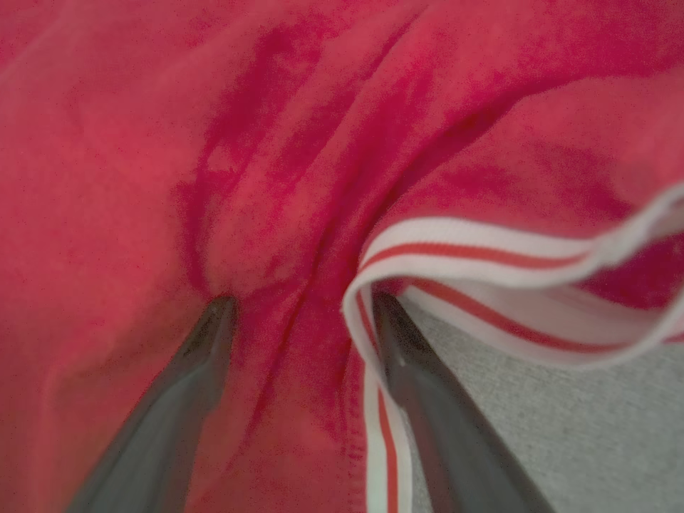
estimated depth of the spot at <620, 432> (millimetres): 135
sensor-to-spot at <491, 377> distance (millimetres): 130
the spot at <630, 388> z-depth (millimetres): 136
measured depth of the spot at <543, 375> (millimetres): 131
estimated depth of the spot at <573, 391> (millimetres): 134
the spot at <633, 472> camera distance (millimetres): 135
